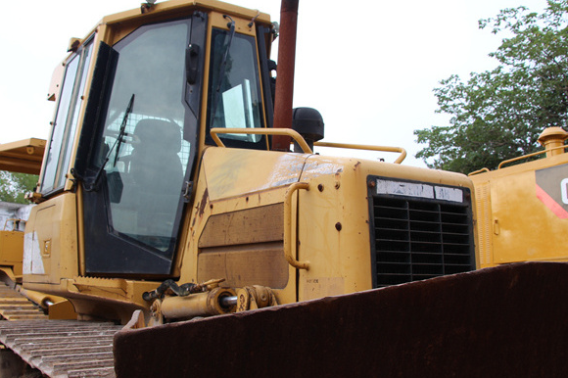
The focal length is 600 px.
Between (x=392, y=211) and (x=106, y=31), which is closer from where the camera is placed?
(x=392, y=211)

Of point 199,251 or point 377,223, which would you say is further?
point 199,251

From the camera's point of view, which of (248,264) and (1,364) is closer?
(248,264)

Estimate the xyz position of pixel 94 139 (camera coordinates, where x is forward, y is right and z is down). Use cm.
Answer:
(383, -122, -32)

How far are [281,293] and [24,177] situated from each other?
52.1 metres

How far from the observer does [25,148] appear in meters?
6.21

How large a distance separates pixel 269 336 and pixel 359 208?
1039 mm

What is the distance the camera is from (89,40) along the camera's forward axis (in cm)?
411

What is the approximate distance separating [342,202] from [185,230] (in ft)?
3.90

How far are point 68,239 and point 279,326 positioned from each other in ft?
8.57

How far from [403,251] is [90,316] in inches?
98.2

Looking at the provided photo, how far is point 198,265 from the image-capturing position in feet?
10.6

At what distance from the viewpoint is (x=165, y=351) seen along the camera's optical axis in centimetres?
153

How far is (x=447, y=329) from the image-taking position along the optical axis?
171 centimetres

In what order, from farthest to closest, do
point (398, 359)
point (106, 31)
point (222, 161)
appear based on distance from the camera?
point (106, 31), point (222, 161), point (398, 359)

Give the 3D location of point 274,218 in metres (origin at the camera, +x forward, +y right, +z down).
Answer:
(2.78, -0.04, 0.14)

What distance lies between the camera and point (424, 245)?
2691 mm

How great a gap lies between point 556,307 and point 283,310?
2.91 ft

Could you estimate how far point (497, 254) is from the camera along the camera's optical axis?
6969mm

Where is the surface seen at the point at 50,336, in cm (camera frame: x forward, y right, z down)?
(323, -129, 81)

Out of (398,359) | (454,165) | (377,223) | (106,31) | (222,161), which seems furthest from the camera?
(454,165)

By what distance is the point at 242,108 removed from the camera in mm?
3708

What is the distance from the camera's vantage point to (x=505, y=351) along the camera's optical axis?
71.4 inches
